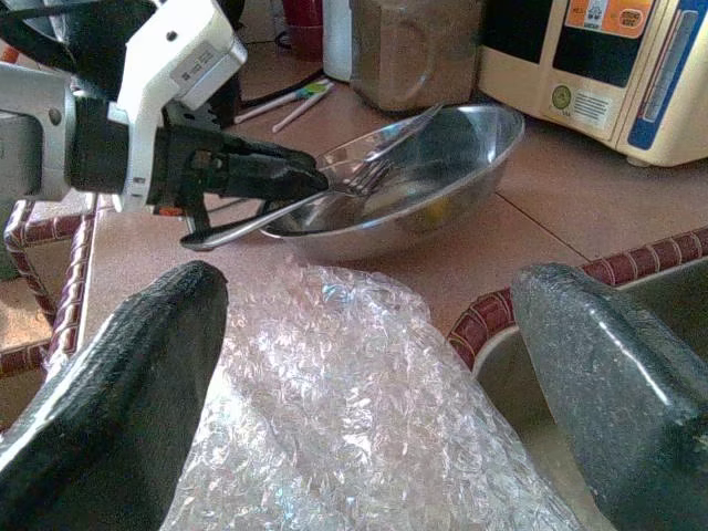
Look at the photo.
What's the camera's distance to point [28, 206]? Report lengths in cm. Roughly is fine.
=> about 34 centimeters
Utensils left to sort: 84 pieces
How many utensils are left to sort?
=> There are 84 pieces left to sort.
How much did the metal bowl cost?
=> I can't tell the bowl's price from the photo.
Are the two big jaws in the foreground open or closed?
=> Open, spread wide apart.
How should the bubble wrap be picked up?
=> Pinch a loose fold gently and lift it slowly so it doesn't snag or tear.
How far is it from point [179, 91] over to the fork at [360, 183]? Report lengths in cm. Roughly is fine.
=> about 14 centimeters
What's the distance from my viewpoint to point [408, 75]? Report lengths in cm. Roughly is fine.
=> about 43 centimeters
